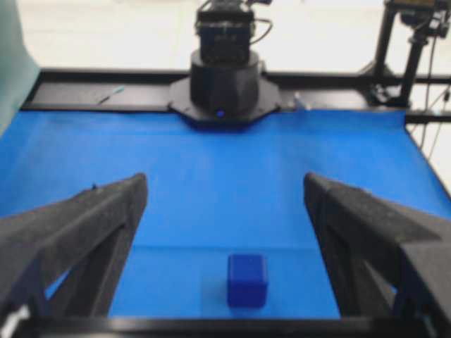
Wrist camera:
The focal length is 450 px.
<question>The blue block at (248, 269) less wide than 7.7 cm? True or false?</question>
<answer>true</answer>
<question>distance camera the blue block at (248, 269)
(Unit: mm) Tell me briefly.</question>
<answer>The distance between the lens and the blue block at (248, 269) is 441 mm.</answer>
